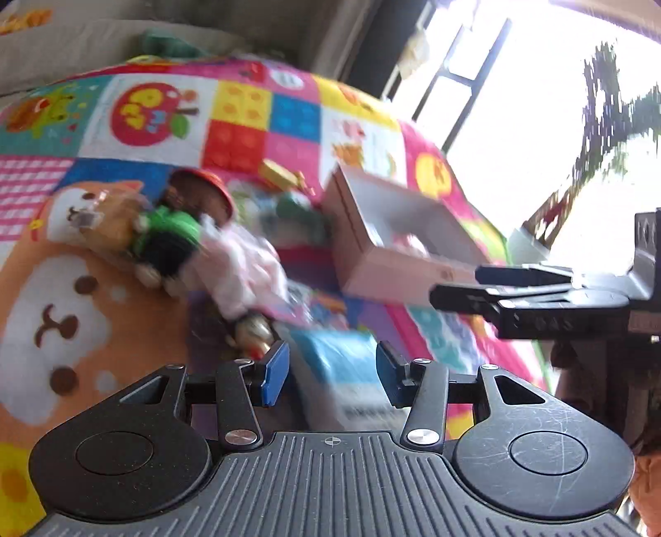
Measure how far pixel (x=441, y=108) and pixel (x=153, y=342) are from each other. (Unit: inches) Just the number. 130.2
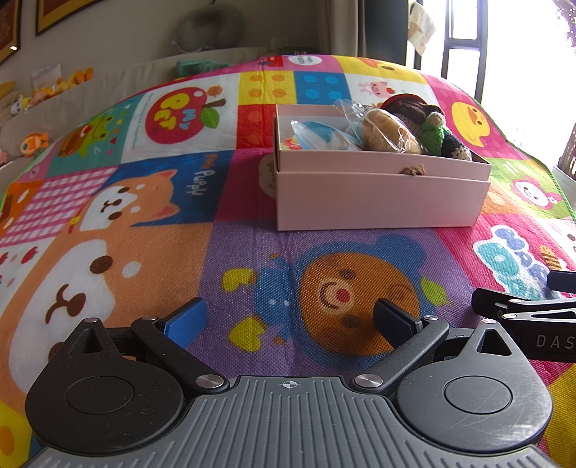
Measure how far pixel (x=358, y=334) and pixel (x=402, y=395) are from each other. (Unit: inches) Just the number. 3.6
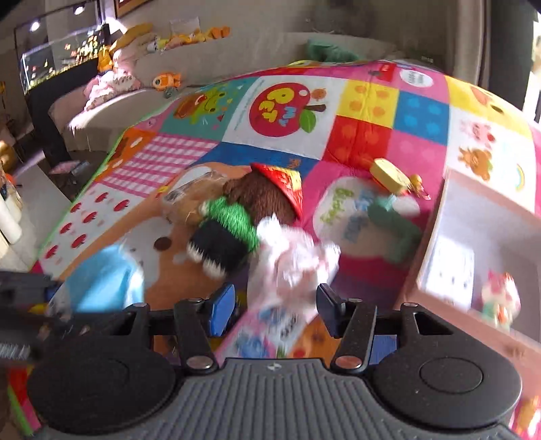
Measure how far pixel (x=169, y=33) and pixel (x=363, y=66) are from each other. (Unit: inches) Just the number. 67.8
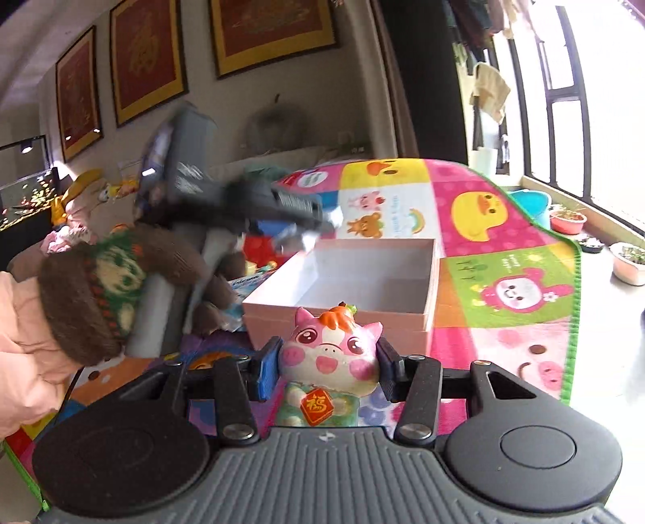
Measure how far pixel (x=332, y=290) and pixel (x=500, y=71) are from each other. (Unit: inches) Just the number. 148.4
